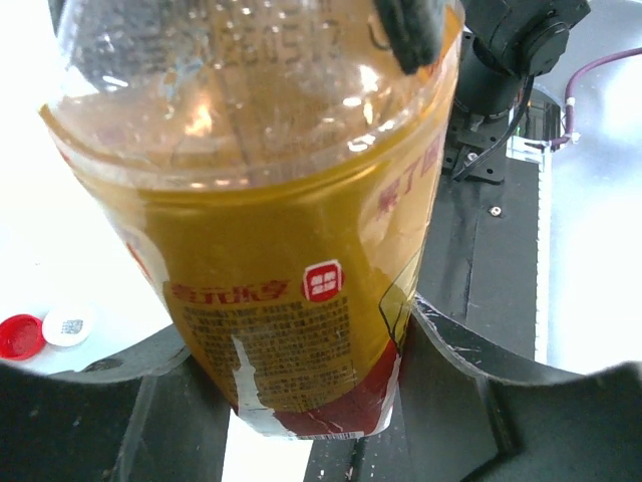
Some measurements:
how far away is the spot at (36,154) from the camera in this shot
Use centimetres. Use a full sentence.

The estimated depth of the spot at (36,154) from the camera is 35.2 centimetres.

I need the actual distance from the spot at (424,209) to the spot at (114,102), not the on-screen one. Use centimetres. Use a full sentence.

Going straight from the spot at (424,209) to the spot at (114,102) covers 5.3 centimetres.

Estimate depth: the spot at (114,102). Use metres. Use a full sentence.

Along the camera's viewing axis, the spot at (114,102) is 0.052 metres out.

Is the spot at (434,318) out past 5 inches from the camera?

No

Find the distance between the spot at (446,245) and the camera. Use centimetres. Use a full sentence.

The spot at (446,245) lies at roughly 34.4 centimetres from the camera.

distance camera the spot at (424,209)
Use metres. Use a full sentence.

The camera sees the spot at (424,209) at a depth of 0.074 metres.

